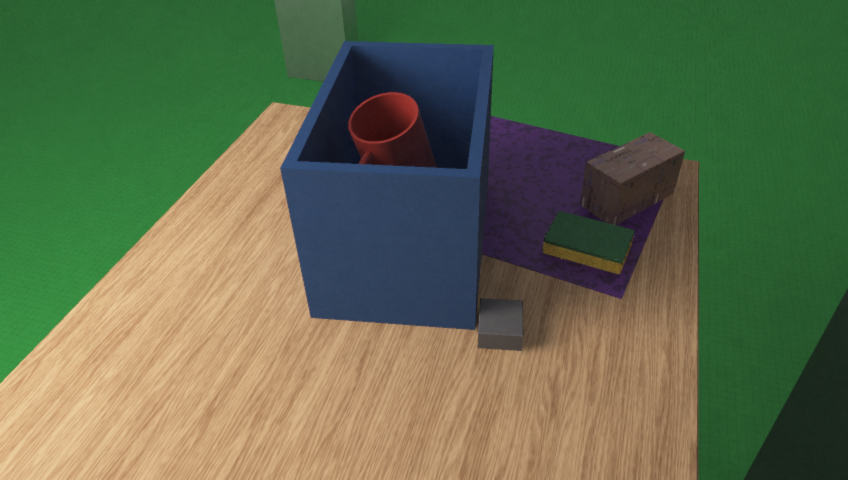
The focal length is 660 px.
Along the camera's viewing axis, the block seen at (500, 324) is 75.8 cm out.
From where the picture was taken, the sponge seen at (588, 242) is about 86.1 cm away.
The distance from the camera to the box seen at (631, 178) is 88.2 cm.
